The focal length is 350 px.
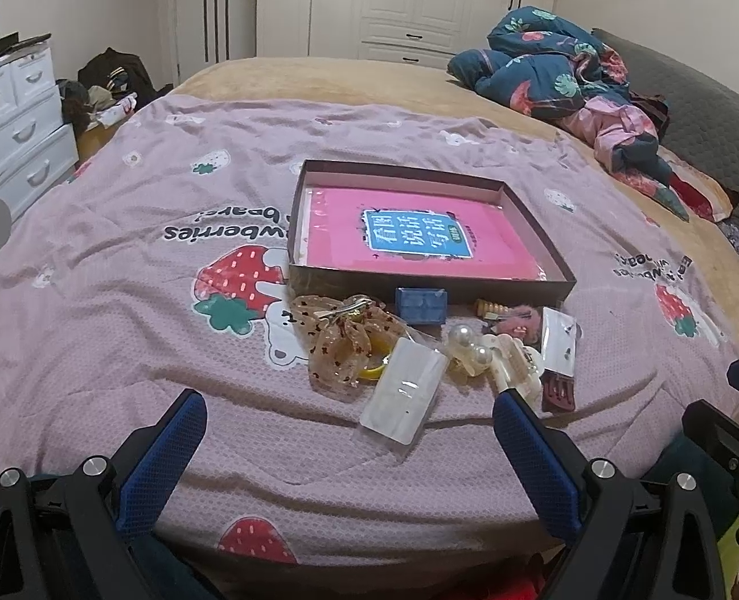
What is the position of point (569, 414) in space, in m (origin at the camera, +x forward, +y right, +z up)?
(0.260, 0.177, -0.100)

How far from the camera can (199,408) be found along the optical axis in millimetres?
101

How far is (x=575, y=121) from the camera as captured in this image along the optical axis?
986 mm

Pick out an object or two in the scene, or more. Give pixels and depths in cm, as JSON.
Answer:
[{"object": "shallow brown box", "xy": [536, 236], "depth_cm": 42.0}, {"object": "blue clip", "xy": [420, 306], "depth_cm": 29.6}, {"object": "sheer brown scrunchie", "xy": [341, 339], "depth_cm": 25.1}]

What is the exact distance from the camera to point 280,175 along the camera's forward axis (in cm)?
45.8

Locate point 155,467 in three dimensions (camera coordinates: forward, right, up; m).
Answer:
(0.071, -0.055, -0.044)

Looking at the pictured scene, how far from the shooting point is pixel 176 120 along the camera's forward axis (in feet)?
1.932

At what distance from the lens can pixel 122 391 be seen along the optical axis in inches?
8.56

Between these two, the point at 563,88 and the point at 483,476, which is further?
the point at 563,88

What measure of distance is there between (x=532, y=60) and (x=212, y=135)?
4.052 feet

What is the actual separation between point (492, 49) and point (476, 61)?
0.159 metres

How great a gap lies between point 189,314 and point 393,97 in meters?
0.923

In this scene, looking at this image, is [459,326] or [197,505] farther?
[459,326]

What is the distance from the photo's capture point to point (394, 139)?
1.961 feet

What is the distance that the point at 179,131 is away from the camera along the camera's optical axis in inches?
21.61

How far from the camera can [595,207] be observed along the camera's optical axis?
54.9cm

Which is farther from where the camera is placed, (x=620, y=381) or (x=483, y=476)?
(x=620, y=381)

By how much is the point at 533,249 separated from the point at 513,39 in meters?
1.297
